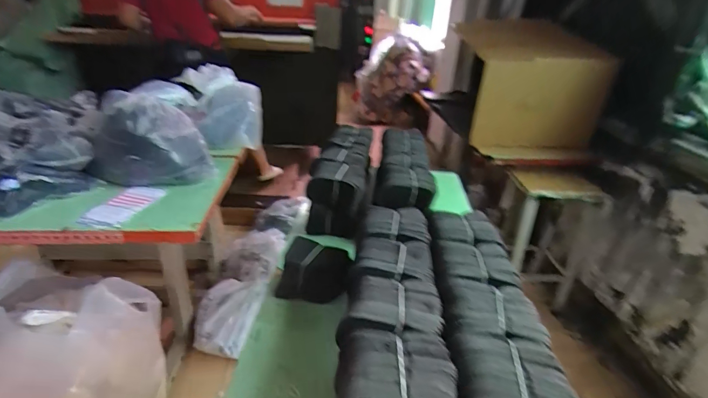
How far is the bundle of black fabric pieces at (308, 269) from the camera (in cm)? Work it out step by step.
Edge pixels: (282, 270), (349, 269)
Real size ≈ 14.2 cm
Size in the image = sqrt((349 - 282)^2 + (270 - 269)^2) = 67 px
Focal length ≈ 390 px
Depth = focal length * real size / size in the image = 390 * 14.2 / 67 = 82.7 cm
